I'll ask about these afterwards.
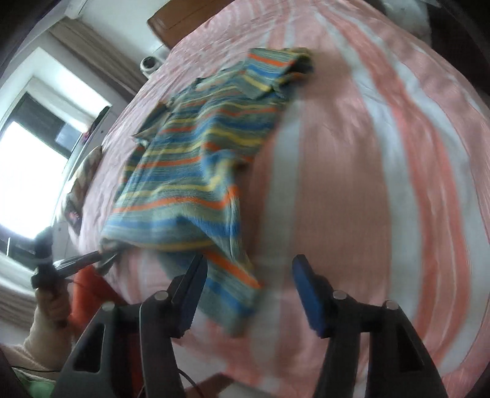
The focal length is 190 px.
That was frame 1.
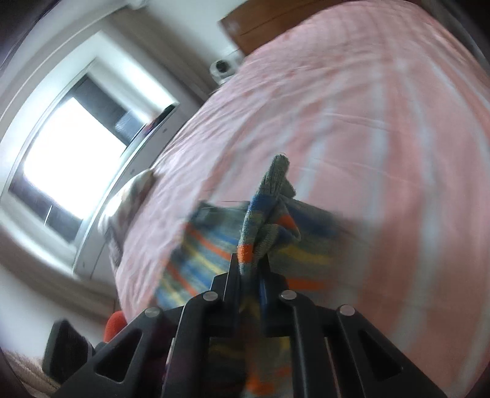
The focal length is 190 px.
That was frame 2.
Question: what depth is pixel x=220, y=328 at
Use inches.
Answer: Estimated at 2.5 in.

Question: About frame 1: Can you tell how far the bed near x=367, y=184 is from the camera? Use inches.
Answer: I'd estimate 5.4 in.

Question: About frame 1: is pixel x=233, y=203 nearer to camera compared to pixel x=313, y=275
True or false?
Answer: False.

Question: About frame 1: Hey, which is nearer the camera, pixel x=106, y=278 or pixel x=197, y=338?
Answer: Pixel x=197, y=338 is closer.

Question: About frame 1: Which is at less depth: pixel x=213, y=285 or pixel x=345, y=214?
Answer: Pixel x=345, y=214 is closest.

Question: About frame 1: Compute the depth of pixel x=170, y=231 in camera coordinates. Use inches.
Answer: It's roughly 6.9 in from the lens.

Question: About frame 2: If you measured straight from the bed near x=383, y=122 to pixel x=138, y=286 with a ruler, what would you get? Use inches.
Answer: About 24.8 in apart.

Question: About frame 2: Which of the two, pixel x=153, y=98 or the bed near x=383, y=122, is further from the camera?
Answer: pixel x=153, y=98

